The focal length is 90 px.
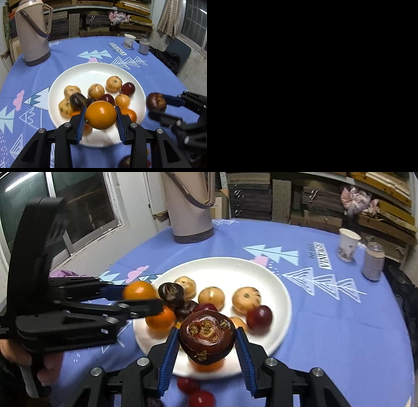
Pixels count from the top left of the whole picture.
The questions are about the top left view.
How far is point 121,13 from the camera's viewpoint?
1085 mm

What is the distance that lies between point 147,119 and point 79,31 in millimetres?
1498

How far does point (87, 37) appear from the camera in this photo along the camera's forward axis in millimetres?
598

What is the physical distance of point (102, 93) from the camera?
8.69 inches

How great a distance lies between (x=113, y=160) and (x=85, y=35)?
1.46m

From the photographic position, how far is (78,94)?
17.7 cm

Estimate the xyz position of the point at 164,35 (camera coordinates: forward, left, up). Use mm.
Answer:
(1147, -1102, 863)

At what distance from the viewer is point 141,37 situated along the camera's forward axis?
1.40 metres

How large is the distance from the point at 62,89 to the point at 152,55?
1.817 ft

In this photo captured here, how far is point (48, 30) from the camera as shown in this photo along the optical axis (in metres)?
0.32

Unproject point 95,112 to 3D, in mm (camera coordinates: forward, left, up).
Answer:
(93, 9, -31)

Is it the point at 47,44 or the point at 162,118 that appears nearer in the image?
the point at 162,118

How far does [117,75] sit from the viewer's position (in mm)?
300

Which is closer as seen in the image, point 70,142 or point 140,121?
point 70,142

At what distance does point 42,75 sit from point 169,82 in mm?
547

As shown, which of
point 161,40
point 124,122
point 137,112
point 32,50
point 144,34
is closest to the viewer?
point 124,122

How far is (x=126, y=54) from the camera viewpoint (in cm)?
46.3
